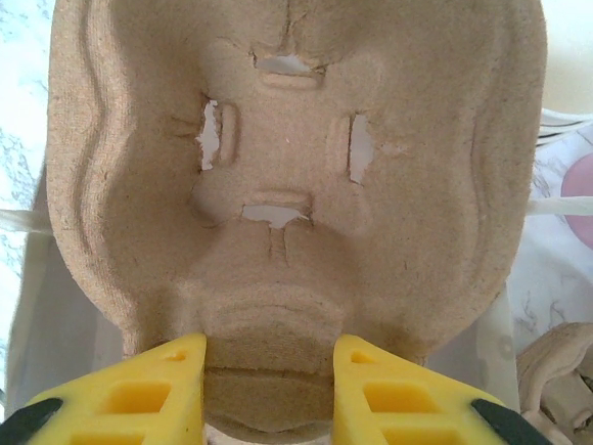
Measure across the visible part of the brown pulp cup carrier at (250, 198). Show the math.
Physical size ≈ 10.1 cm
Edges: (48, 198), (527, 198)
Apparent size = 527 − 48 = 479 px
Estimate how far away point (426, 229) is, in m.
0.097
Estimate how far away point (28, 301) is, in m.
0.341
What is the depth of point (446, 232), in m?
0.093
